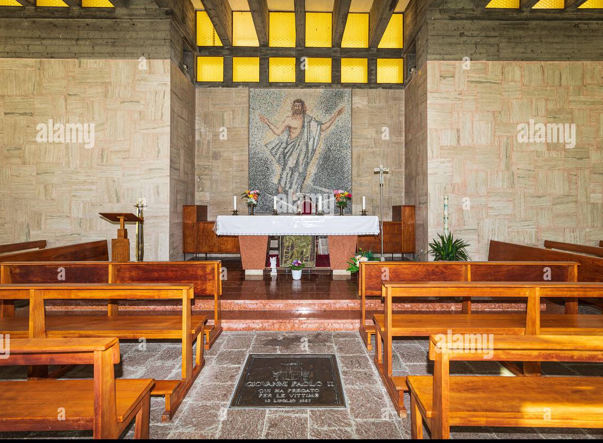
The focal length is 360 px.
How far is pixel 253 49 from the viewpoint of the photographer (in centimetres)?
896

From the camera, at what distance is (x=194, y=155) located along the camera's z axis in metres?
8.99

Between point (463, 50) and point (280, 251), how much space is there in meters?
5.46

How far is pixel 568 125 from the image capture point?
748 cm

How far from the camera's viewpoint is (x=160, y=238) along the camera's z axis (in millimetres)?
7315

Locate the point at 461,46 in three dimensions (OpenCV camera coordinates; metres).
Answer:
(3.24, -3.52, 7.40)

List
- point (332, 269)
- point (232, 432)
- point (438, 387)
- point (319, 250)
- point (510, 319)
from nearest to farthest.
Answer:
point (438, 387)
point (232, 432)
point (510, 319)
point (332, 269)
point (319, 250)

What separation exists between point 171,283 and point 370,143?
673 cm

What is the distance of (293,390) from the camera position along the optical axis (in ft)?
8.74

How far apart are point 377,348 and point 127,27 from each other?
7745 millimetres

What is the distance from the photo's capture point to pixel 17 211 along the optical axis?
7.39 metres

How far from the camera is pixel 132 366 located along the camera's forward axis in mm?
3184

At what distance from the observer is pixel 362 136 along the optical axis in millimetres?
9034

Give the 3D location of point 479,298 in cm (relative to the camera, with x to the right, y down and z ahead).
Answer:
(243, 106, 493)

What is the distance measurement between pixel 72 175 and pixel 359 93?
21.8 feet

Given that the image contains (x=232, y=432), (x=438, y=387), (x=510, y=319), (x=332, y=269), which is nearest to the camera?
(x=438, y=387)

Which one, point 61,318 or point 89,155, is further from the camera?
point 89,155

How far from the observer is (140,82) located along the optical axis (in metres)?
7.39

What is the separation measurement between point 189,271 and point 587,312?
15.8 feet

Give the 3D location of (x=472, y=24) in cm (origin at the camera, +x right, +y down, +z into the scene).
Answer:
(346, -399, 743)

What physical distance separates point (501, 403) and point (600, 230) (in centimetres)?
777

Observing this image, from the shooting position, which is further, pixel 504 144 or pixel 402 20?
pixel 402 20
